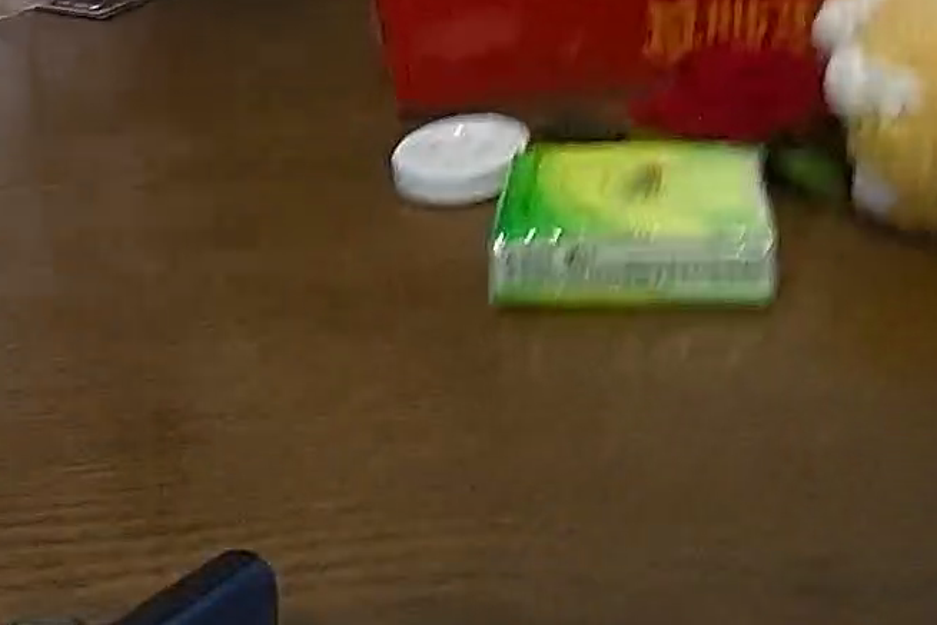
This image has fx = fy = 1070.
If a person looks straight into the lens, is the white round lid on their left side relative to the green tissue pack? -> No.
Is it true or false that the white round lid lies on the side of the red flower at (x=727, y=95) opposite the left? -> False.
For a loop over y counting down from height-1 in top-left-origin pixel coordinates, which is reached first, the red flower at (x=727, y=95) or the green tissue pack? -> The green tissue pack.
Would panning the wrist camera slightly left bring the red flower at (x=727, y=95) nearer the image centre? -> No.
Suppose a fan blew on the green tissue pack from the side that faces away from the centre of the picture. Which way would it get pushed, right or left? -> Left.
